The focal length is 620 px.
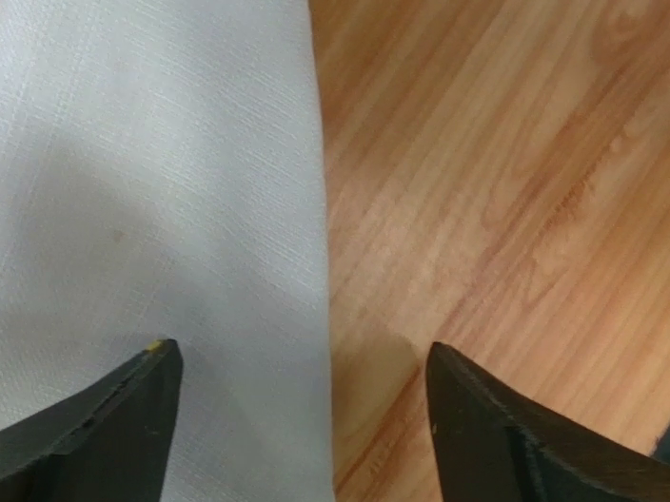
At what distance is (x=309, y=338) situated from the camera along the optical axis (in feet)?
0.52

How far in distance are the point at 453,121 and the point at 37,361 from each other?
0.12m

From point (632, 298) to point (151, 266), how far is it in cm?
12.8

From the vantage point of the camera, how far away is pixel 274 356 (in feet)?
0.51

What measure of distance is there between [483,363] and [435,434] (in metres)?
0.03

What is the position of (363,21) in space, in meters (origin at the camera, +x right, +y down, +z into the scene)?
(0.007, -0.059, 0.163)

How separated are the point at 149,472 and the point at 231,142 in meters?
0.08

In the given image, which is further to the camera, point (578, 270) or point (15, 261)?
point (578, 270)

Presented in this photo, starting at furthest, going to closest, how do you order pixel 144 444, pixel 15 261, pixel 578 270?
pixel 578 270
pixel 15 261
pixel 144 444

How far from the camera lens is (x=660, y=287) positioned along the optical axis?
0.565 feet

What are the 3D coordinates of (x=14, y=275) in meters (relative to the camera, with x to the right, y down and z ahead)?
(-0.079, 0.006, 0.147)

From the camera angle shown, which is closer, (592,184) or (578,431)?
(578,431)

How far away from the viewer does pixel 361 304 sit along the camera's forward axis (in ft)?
0.52

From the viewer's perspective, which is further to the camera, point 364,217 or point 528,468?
point 364,217

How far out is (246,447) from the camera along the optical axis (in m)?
0.15

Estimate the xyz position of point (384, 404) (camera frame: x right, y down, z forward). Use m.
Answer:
(0.013, 0.040, 0.159)

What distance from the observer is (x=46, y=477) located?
0.07 metres

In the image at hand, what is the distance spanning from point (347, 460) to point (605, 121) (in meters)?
0.11

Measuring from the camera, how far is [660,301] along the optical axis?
172 millimetres

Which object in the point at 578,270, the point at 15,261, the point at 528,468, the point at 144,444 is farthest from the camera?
the point at 578,270

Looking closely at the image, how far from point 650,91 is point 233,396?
5.47 inches

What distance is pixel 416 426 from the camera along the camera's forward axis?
0.16 metres

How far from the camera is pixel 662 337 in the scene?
17.2cm
